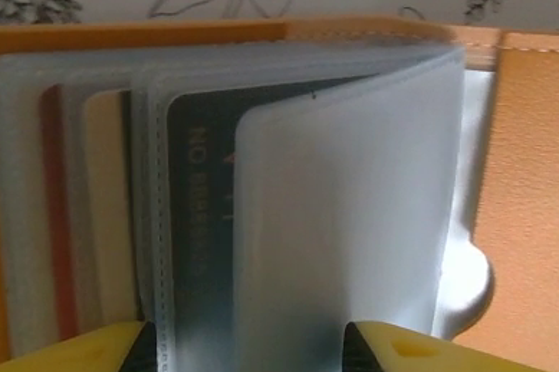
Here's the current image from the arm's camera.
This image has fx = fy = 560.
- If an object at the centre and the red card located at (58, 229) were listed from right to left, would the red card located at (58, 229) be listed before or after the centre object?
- After.
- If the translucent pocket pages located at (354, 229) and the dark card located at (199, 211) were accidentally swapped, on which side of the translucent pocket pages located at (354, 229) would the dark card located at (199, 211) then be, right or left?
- Right.
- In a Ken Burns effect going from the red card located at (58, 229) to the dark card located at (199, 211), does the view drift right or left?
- Right.
